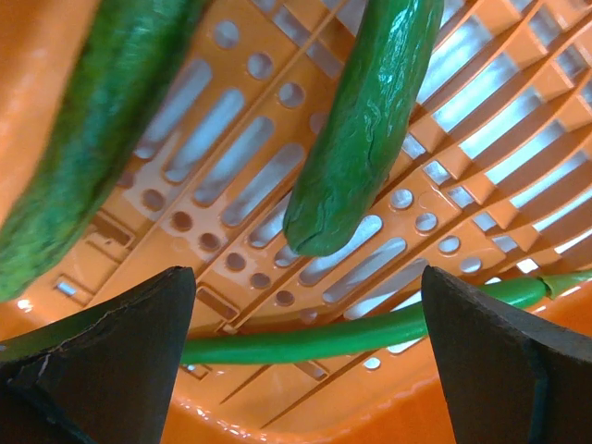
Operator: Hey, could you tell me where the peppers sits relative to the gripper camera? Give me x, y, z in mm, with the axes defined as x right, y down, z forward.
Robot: (6, 56, 196)
